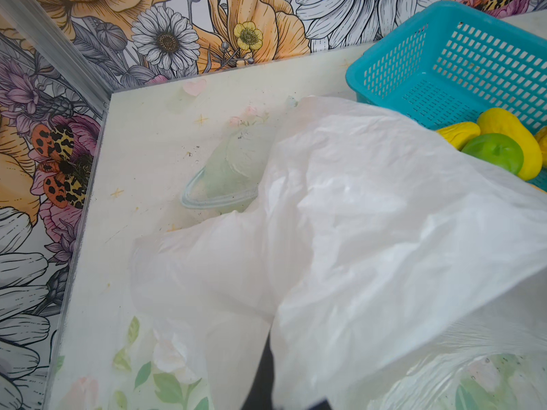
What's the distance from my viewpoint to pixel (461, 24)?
approx. 36.7 centimetres

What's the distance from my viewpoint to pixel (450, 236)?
approx. 6.1 centimetres

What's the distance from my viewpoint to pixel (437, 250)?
approx. 6.0 centimetres

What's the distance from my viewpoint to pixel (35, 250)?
approx. 38.1 centimetres

